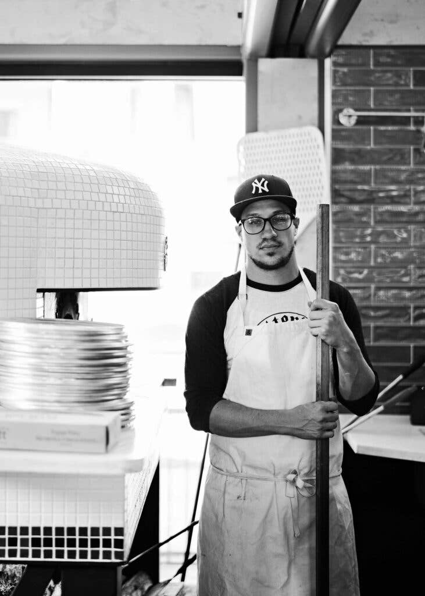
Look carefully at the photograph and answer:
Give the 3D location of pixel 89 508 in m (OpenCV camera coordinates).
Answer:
(-0.25, 0.43, 1.18)

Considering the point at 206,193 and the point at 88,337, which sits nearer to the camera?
the point at 88,337

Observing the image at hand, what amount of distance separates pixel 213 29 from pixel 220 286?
75.0 inches

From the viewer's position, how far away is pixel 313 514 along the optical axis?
184cm

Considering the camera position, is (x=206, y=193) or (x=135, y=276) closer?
(x=135, y=276)

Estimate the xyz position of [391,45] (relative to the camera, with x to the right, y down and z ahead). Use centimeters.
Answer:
(96, -136, 308)

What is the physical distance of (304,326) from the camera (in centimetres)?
194

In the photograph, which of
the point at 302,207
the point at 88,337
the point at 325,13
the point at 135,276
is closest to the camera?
the point at 88,337

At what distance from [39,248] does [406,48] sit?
2.50 m

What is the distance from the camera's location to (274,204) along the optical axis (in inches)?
77.0

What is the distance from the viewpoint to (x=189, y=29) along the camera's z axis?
325cm

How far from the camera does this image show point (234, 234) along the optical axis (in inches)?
133

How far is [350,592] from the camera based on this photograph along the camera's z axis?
1.90 metres

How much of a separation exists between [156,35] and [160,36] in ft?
0.07

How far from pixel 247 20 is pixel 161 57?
2.44ft

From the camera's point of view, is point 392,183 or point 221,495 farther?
point 392,183

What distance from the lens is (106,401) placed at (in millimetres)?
1200

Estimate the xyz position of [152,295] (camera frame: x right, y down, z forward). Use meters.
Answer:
(-0.37, -0.02, 3.51)

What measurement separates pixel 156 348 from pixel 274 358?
168cm

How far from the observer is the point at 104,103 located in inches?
135

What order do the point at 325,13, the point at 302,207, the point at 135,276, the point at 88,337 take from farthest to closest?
the point at 302,207
the point at 325,13
the point at 135,276
the point at 88,337

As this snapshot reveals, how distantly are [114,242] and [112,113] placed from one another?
2.11 metres

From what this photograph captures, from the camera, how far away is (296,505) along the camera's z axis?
1811mm
